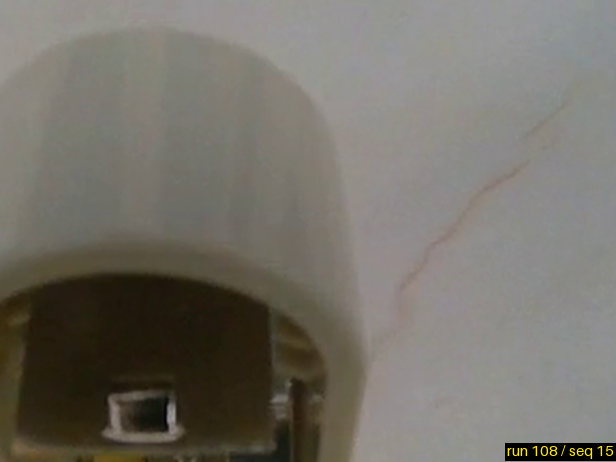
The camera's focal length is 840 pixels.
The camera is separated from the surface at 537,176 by 28.2 cm.
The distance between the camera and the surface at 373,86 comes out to 27.2 cm.
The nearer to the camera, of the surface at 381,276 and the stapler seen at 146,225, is the stapler seen at 146,225.
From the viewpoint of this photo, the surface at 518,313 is 26.2 cm away.
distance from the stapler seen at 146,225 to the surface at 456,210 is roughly 22.4 cm
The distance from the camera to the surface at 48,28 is 24.1 cm.
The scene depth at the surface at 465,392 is 24.6 cm.
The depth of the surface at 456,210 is 26.7 cm.
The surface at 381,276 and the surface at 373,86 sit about 6.2 cm from each other.
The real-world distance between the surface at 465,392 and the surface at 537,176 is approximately 7.8 cm.
